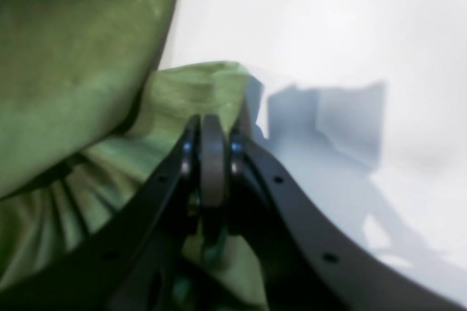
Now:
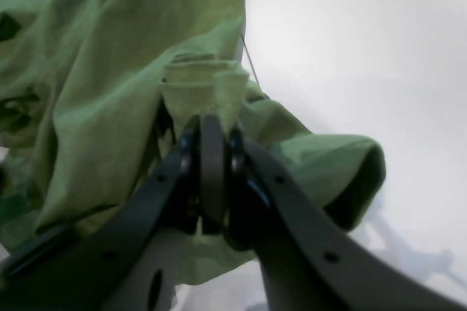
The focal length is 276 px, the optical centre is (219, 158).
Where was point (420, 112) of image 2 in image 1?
out of view
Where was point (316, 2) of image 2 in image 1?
out of view
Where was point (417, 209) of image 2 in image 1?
out of view
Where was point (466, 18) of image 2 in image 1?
out of view
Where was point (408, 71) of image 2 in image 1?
out of view
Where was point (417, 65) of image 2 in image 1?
out of view
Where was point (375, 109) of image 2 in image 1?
out of view
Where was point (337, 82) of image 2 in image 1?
out of view
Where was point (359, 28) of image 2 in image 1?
out of view
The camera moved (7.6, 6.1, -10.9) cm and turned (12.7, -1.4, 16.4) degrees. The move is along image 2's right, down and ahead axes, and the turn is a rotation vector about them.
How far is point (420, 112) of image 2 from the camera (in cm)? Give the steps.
In image 1: out of view, so can't triangulate
Depth: about 17.5 cm
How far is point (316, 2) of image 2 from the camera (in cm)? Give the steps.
In image 1: out of view, so can't triangulate
Depth: about 18.1 cm
